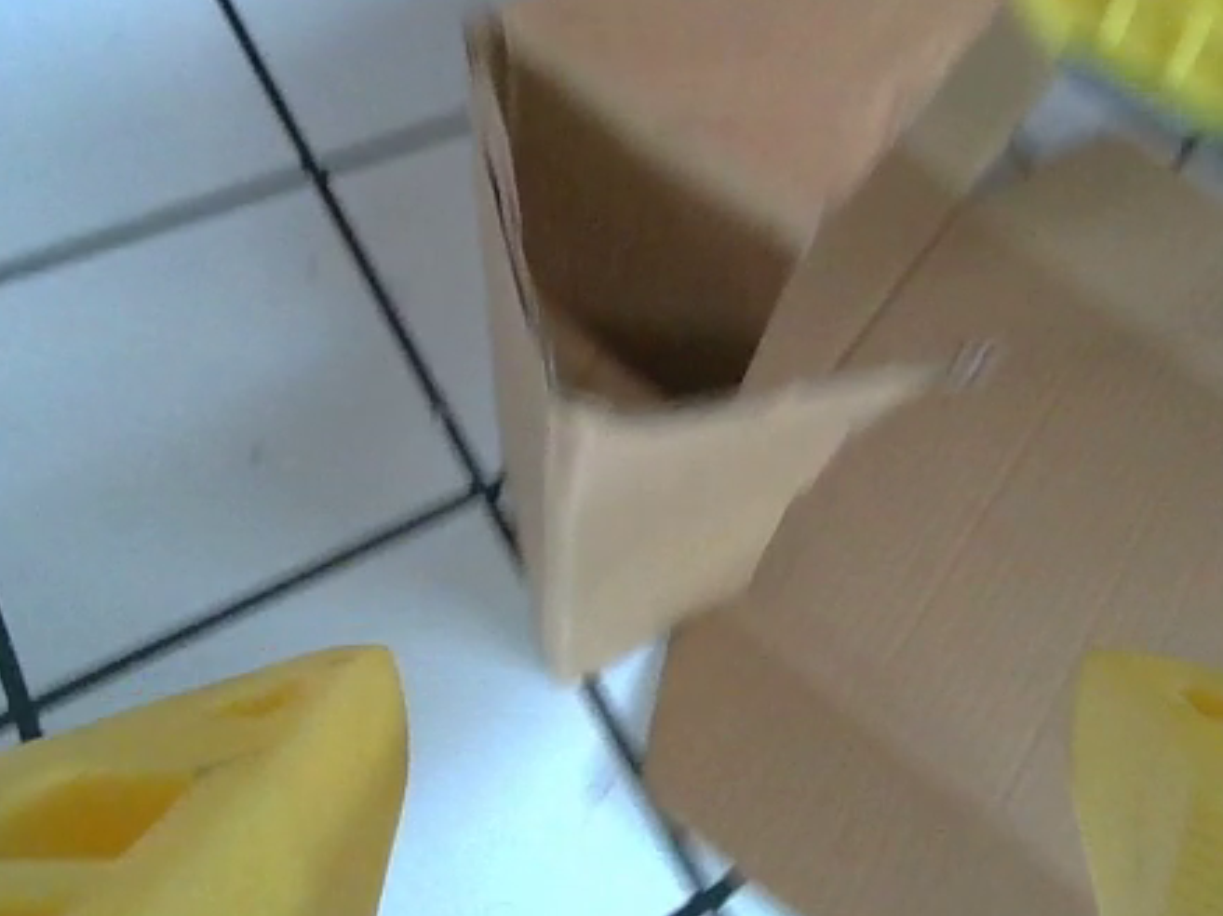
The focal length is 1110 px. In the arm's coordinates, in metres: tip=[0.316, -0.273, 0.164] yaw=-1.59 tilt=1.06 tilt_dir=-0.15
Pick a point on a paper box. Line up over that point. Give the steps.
Paper box: pixel (947, 462)
Where the gripper would land: (548, 881)
Error right in the picture ≈ 0.094 m
Error up in the picture ≈ 0.099 m
Picture right, in the arm's axes = (cos(yaw), sin(yaw)) = (cos(-1.59), sin(-1.59)) = (-0.019, -1.000)
Picture up, in the arm's axes = (-sin(yaw), cos(yaw)) = (1.000, -0.019)
Move = error right · picture right + error up · picture up = 0.094 · (-0.019, -1.000) + 0.099 · (1.000, -0.019) = (0.097, -0.096) m
Goal = tip + move = (0.316, -0.273) + (0.097, -0.096) = (0.413, -0.369) m
Distance to move = √(0.097² + (-0.096)²) = 0.136 m
Lined up to begin with (within 0.02 m)? 0.136 ≥ 0.02, so no
